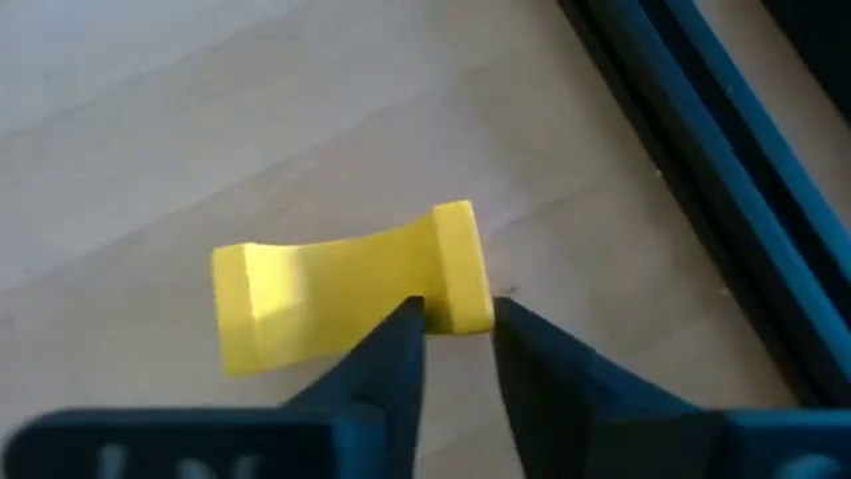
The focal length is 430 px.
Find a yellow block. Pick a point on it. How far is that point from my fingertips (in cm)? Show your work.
Where the fingertips would meet: pixel (465, 308), depth ~ 10.9 cm
Yellow block: pixel (306, 294), depth ~ 10.8 cm
Ahead = object depth - fingertip depth = 10.8 - 10.9 = -0.1 cm
Right of the fingertips ~ -4.0 cm
Down from the fingertips ~ -0.4 cm
Total distance = sqrt(ahead**2 + right**2 + down**2) = sqrt((-0.1)**2 + (-4.0)**2 + (-0.4)**2) = 4.0 cm
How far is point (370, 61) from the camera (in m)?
0.134
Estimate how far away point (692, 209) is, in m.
0.113
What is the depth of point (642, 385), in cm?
6.2
